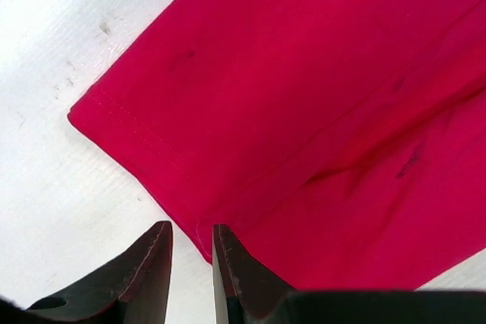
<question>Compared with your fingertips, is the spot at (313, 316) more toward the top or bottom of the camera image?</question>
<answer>Bottom</answer>
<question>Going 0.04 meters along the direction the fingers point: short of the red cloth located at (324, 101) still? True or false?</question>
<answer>True</answer>
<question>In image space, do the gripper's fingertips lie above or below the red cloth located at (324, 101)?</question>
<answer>Below</answer>
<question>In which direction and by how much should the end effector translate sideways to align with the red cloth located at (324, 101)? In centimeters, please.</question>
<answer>right 6.9</answer>
